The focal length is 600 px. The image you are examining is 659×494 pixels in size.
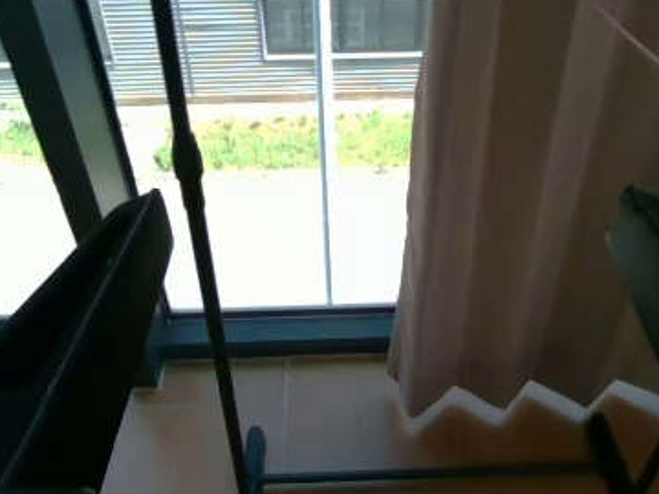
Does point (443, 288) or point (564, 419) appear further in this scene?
point (564, 419)

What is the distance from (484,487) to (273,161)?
2.726 feet

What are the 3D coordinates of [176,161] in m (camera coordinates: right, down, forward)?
(-0.171, -0.096, 0.677)

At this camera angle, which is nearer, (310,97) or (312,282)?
(310,97)

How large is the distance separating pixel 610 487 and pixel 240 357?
2.965ft

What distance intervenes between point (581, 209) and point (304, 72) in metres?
0.58

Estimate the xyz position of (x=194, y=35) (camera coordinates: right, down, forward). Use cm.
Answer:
(-24.9, -39.4, 111.0)

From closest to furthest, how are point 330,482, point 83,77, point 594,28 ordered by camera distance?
1. point 594,28
2. point 83,77
3. point 330,482

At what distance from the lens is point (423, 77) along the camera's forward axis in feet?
2.90

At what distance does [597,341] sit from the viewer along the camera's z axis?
1.26m

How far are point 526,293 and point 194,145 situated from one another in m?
0.74

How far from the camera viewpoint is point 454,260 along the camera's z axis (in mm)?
1118

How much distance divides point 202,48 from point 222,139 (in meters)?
0.20

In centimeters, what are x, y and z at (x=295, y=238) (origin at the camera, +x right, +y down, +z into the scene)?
(-7.9, -2.1, 142.1)

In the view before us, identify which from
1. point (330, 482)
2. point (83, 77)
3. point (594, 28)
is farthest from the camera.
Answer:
point (330, 482)

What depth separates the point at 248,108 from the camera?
120.6 centimetres

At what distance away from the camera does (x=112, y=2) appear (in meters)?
1.07

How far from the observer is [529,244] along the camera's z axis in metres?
1.07

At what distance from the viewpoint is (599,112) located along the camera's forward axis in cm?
93.5

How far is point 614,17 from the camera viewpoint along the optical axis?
820mm

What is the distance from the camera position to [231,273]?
1.49 m

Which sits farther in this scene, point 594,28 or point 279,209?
point 279,209

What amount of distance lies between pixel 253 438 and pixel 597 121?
0.96 metres
